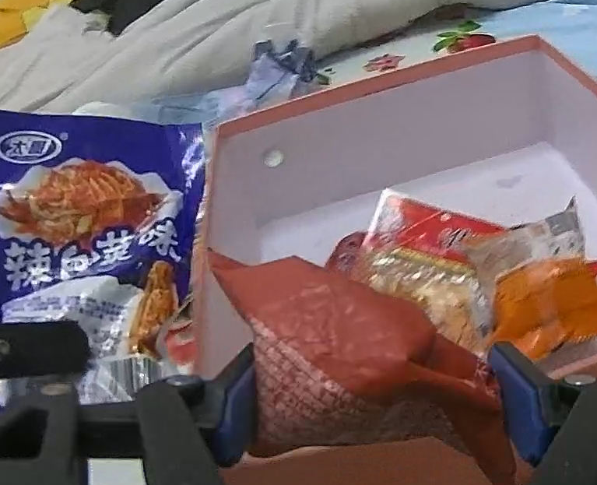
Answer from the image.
Operator: Give the depth of pixel (594, 308) relative to the camera. Roughly is fine.
Robot: 304 mm.
Operator: What depth would a depth sensor at the camera report for pixel (33, 138)? Roughly is fine.
Robot: 254 mm.
Operator: How far away does pixel (93, 97) sit from the point where this was shot? Roughly is fine.
Robot: 776 mm.
Operator: Given pixel (258, 244) and pixel (86, 175), return the one closer to the camera.
Robot: Pixel (86, 175).
Operator: How far from the camera would you say pixel (581, 16) is? Roughly is fine.
Robot: 693 mm.
Operator: depth from camera for pixel (215, 21)
Roughly is fine.
Robot: 830 mm.
Operator: Pixel (215, 21) is how far from pixel (86, 175)? Roughly is fine.
Robot: 651 mm.
